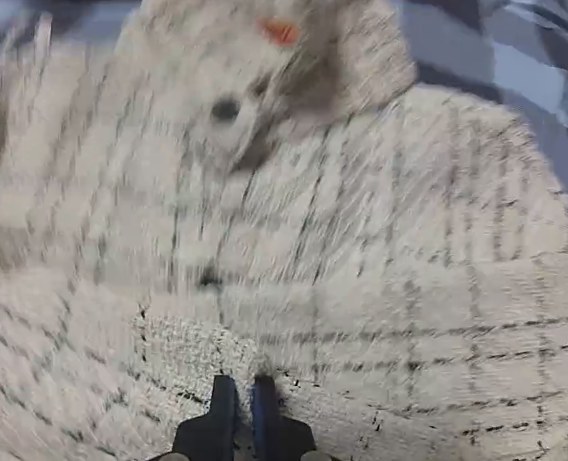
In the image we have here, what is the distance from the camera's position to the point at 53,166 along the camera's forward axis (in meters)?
0.185

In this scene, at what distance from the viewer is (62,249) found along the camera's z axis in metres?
0.171

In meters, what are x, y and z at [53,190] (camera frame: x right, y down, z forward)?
(-0.123, -0.026, 0.181)

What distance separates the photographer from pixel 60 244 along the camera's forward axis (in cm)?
17.2

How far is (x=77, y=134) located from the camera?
191mm

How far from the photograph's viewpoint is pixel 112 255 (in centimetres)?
17.1

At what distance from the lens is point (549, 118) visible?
0.209 meters

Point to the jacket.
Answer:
[192, 340]

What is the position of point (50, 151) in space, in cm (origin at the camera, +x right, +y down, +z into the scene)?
(-12.9, -5.0, 18.7)

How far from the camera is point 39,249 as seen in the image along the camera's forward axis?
6.69 inches

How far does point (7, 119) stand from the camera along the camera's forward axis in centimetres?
18.8
